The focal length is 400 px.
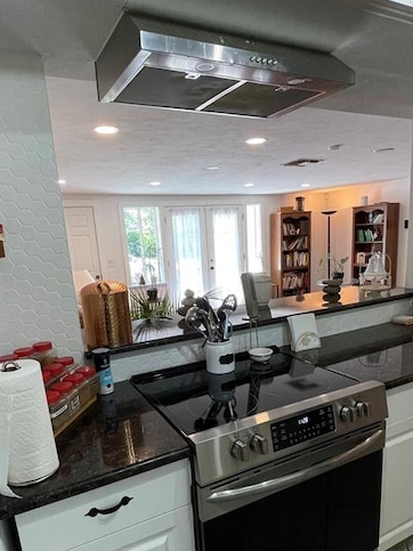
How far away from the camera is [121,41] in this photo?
1197mm

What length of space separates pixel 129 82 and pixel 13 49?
17.2 inches

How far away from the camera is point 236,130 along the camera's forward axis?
118 inches

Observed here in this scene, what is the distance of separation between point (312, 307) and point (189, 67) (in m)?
1.35

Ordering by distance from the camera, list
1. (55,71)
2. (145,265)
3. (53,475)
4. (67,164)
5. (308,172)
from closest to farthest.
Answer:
(53,475), (55,71), (67,164), (308,172), (145,265)

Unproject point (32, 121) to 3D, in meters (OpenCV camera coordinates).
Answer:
(-0.58, -0.50, 1.41)

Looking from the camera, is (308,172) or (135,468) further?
(308,172)

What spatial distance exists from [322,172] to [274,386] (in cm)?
455

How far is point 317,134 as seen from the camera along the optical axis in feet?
10.8

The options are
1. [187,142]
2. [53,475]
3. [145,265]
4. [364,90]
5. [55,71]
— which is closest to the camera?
[53,475]

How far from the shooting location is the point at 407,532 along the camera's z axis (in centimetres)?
155

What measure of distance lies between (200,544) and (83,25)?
5.11ft

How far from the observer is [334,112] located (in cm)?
274

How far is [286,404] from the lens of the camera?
123 centimetres

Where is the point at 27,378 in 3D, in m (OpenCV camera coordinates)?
(-0.42, 0.24, 0.90)

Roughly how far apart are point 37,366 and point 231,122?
2.29 metres

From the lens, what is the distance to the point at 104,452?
1030 mm

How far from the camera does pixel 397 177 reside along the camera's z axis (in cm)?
651

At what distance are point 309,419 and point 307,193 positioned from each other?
738 cm

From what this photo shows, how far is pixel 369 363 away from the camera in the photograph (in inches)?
63.8

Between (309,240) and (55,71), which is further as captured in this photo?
(309,240)

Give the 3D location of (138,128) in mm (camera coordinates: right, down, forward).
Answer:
(-460, -967, 2855)

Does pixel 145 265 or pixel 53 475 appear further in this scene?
pixel 145 265
